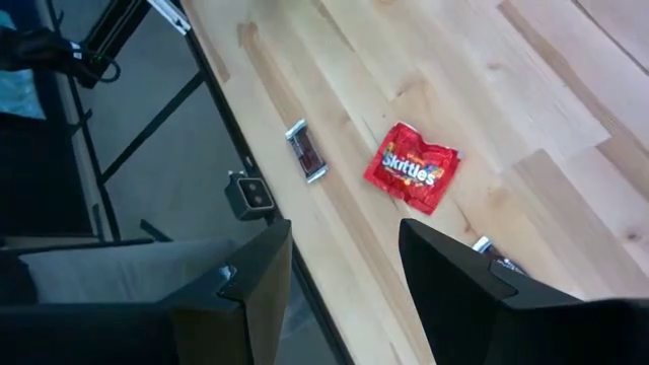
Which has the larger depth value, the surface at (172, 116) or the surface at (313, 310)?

The surface at (172, 116) sits farther back.

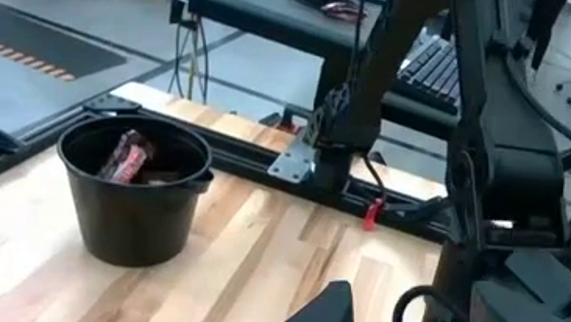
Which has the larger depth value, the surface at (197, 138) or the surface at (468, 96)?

The surface at (197, 138) sits farther back.

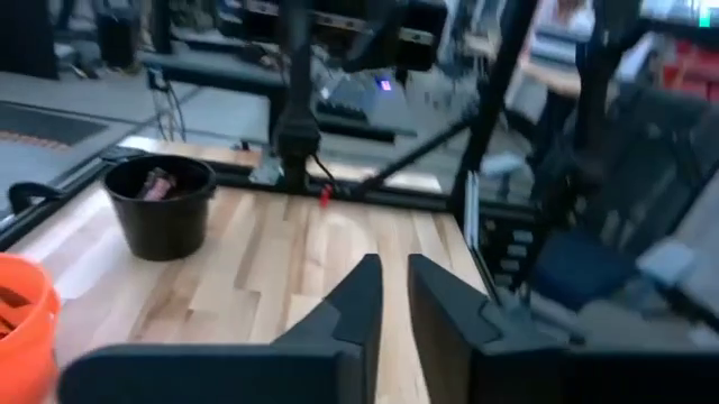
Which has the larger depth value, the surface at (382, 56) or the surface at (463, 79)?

The surface at (463, 79) sits farther back.

